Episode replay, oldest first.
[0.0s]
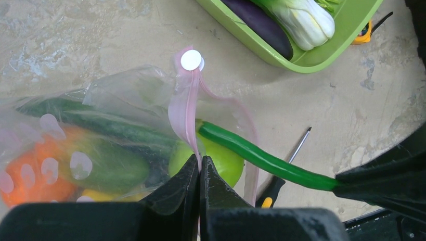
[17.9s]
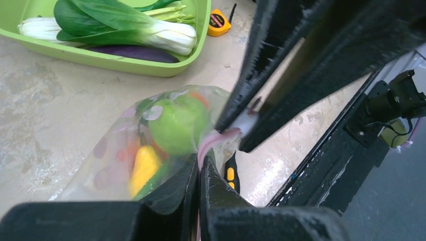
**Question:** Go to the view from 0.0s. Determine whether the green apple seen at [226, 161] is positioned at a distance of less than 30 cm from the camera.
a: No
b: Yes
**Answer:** b

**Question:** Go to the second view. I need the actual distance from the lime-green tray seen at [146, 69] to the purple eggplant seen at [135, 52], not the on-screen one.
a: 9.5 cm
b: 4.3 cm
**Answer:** b

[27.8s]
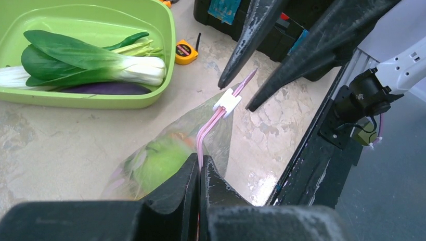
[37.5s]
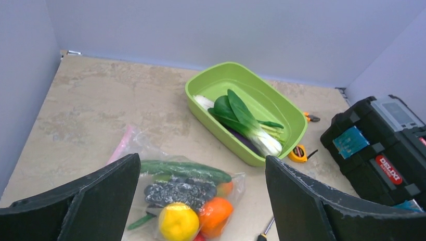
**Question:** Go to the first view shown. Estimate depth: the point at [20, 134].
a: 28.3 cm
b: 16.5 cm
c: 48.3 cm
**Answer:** a

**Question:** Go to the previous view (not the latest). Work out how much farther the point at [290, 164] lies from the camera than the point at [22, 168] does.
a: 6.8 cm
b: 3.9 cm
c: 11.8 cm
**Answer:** c

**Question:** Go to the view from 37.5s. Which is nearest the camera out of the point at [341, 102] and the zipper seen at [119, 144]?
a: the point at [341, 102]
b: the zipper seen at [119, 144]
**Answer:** b

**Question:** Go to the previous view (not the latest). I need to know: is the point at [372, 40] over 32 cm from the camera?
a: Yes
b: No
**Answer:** a

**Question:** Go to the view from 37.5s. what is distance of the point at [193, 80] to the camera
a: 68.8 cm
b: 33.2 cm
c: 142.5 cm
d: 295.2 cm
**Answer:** a

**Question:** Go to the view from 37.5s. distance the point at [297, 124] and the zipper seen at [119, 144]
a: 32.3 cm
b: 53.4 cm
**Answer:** b

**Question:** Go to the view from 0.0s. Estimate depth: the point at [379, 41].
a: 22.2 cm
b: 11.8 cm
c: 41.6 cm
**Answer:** c

